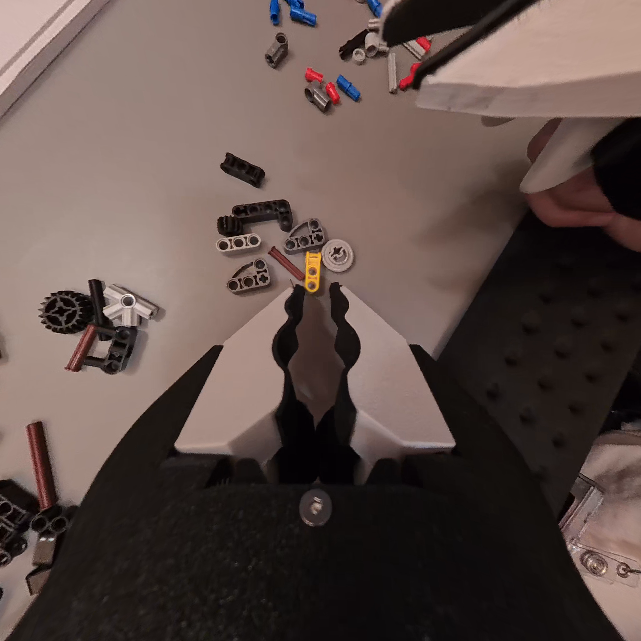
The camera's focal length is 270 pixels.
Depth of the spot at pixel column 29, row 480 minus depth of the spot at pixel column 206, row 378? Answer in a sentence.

With the spot at pixel column 206, row 378 set to zero depth, the spot at pixel column 29, row 480 sits at 46 mm.

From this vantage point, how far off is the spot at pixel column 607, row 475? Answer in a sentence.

Seen from the camera, the spot at pixel column 607, row 475 lies at a depth of 176 mm.

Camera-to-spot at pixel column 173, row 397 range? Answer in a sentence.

Relative to the camera, the spot at pixel column 173, row 397 sits at a depth of 75 mm.

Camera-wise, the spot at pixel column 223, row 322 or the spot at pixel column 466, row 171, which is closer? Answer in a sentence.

Measured from the camera, the closer of the spot at pixel column 223, row 322 and the spot at pixel column 466, row 171 is the spot at pixel column 223, row 322.

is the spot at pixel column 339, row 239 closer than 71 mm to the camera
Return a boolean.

false

